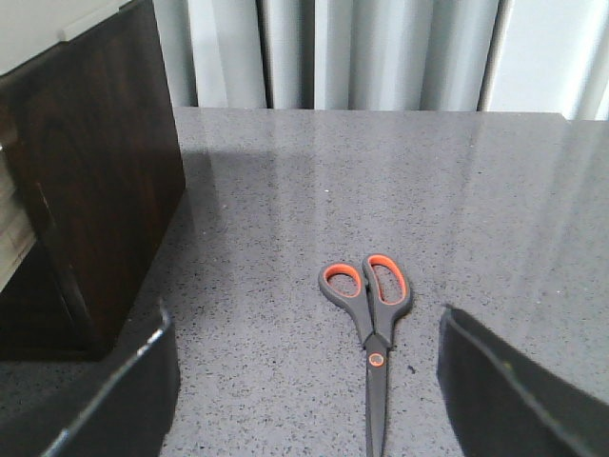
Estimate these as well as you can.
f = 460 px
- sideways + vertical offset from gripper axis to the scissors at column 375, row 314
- Move 5.6 cm right and 13.0 cm down.
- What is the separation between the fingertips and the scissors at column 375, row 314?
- 26.1 cm from the fingertips.
